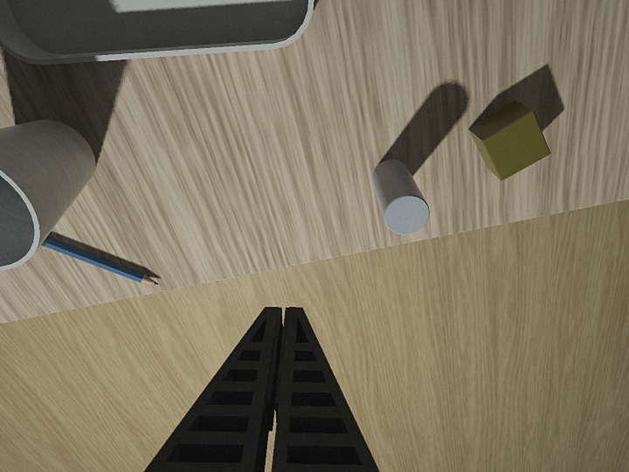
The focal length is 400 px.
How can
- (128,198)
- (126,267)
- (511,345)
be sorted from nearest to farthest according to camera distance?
(128,198) < (126,267) < (511,345)

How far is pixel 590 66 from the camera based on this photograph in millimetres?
289

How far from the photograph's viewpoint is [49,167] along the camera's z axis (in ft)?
0.853

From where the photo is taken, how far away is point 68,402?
4.796 feet

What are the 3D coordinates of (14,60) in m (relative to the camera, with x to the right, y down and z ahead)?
(-0.213, -0.124, 0.286)

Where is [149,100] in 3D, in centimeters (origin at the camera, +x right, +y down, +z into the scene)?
(-12.3, -10.1, 30.0)

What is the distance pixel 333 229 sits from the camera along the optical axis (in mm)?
357

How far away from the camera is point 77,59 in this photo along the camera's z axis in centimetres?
25.9

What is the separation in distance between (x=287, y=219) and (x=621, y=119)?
0.273 m

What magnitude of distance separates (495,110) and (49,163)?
0.316m

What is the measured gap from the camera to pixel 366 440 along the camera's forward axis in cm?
158.3

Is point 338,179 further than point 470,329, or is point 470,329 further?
point 470,329

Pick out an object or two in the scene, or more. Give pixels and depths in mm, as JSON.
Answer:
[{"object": "cup", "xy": [42, 182], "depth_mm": 248}, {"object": "block", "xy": [510, 140], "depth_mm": 286}, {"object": "cylinder", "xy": [399, 197], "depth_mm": 266}, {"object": "pencil", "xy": [96, 260], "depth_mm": 364}]

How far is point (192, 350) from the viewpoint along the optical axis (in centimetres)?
132.8

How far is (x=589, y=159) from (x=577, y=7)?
4.56 inches

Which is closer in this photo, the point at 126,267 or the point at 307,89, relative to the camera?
the point at 307,89

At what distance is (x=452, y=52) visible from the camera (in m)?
0.284

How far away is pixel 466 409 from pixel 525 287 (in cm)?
57.3
